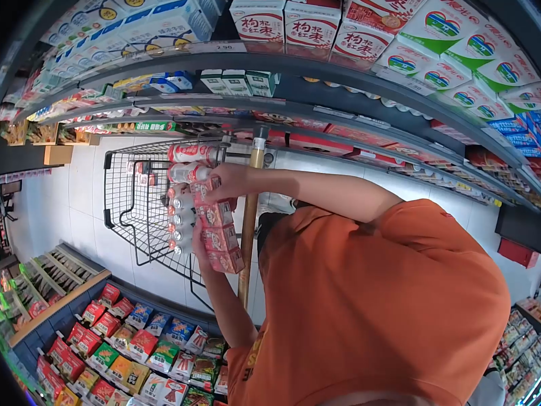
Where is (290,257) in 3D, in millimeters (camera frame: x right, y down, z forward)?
(38, 103, 389)

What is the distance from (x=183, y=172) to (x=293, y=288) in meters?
0.434

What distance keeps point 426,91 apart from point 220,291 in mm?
583

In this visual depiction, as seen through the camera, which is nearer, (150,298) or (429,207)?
(429,207)

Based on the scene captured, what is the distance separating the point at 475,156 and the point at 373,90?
56.7 cm

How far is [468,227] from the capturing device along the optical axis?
1363 millimetres

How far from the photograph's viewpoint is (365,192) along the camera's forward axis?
322mm

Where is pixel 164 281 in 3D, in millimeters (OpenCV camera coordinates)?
(-917, 657, 1536)

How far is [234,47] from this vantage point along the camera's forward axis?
0.252 m

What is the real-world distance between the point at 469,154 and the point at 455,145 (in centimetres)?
9.1

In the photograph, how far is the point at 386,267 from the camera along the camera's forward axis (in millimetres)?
209

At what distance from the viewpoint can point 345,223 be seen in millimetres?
395

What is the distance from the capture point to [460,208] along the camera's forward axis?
1.328 m

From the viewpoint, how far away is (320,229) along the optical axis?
393mm

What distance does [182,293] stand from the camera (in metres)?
1.545

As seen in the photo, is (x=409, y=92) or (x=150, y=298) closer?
(x=409, y=92)

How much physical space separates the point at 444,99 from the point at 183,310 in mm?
2062

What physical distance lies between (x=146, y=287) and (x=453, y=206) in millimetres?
2917

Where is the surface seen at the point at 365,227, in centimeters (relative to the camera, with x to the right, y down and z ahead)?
(19.0, 4.8, 38.7)

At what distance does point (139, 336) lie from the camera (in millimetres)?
1172
